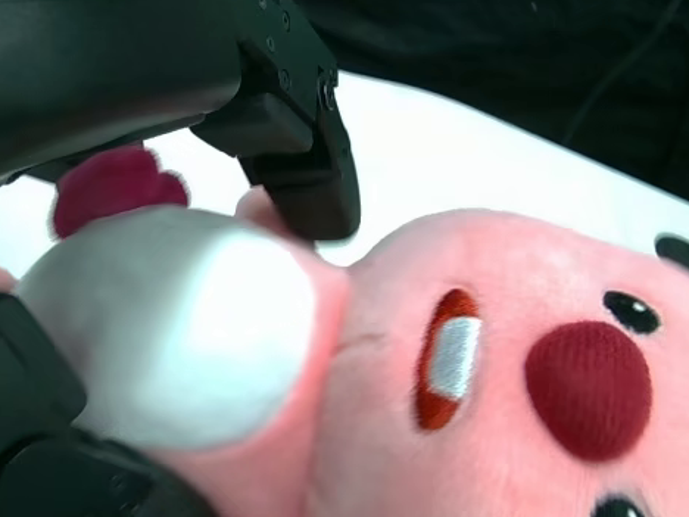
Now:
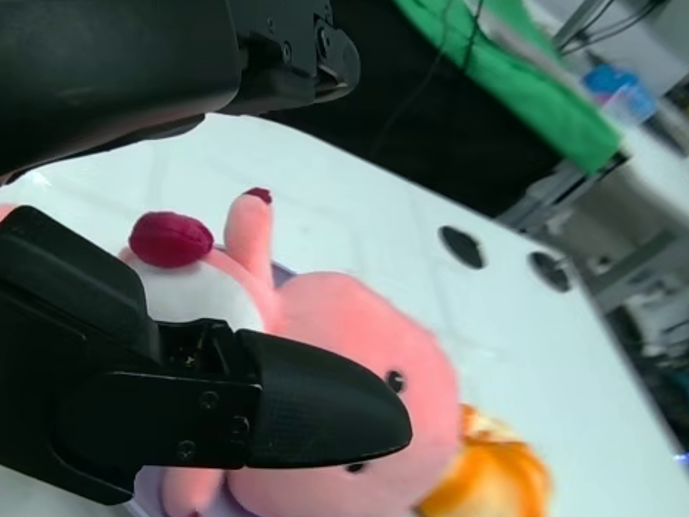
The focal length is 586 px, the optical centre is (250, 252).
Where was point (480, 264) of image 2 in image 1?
out of view
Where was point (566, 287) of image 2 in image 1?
out of view
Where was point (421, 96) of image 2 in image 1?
[646, 56]
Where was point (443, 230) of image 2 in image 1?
[670, 241]
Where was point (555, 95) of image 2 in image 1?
out of view
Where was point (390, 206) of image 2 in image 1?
[580, 205]
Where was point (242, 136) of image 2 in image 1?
[365, 107]
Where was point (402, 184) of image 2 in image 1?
[603, 174]
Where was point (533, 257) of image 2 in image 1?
out of view
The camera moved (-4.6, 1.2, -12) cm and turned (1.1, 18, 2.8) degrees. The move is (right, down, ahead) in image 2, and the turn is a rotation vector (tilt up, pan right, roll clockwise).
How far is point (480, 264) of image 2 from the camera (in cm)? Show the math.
Same point in image 1: out of view, so can't triangulate
Depth ≈ 60.0 cm
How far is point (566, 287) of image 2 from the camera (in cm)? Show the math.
Same point in image 1: out of view, so can't triangulate
Depth ≈ 66.8 cm
